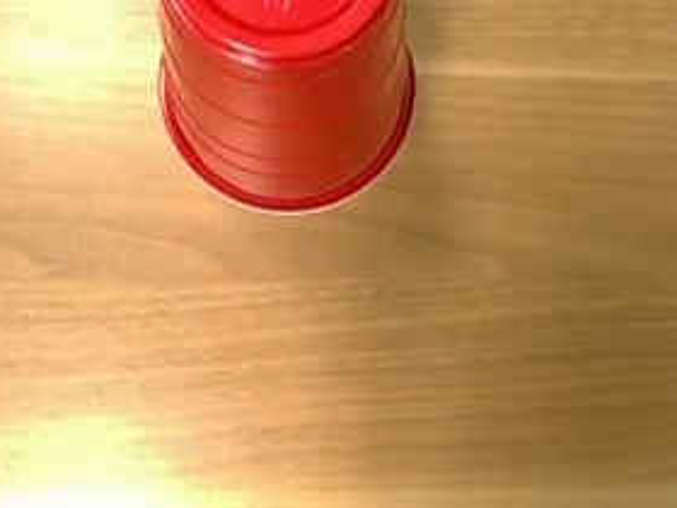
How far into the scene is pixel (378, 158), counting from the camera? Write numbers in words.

Thirty-six centimetres.

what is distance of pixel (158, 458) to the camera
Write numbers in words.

Thirty-four centimetres.

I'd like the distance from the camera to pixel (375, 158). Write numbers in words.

Thirty-five centimetres.

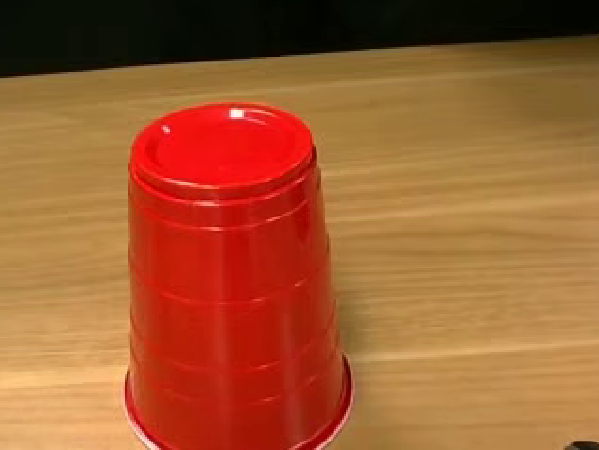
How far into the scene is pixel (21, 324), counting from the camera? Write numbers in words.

Thirty-four centimetres.

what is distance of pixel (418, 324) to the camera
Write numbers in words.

Thirty-four centimetres.

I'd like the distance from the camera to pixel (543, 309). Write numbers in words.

Thirty-five centimetres.

